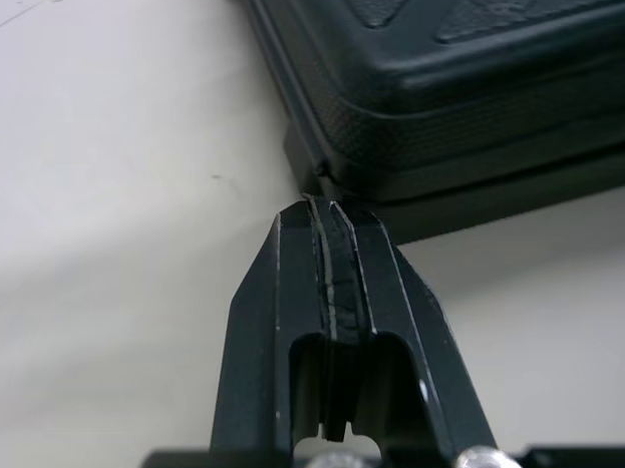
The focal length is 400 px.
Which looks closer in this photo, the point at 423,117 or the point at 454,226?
the point at 423,117

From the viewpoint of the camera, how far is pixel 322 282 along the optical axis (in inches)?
2.48

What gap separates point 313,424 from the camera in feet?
0.209

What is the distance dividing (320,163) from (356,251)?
0.028m

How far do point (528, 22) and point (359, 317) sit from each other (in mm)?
58

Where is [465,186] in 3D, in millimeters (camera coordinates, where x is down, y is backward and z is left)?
(-11, -89, -35)

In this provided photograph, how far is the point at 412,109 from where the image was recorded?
0.068 m

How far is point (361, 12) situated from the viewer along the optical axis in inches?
2.99

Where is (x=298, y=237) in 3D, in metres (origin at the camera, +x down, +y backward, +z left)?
(0.001, -0.069, 0.003)

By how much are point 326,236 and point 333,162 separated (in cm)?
2.1

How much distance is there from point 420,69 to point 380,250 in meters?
0.031

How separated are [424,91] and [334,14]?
27 mm

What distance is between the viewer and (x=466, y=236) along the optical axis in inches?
4.04

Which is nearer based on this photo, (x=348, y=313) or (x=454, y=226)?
(x=348, y=313)

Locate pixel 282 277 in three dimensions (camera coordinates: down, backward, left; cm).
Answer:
(0.7, -6.3, 0.5)

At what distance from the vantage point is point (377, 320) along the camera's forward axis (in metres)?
0.057

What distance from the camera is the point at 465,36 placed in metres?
0.068

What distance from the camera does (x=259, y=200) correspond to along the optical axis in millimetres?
116

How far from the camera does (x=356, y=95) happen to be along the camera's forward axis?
0.070 meters
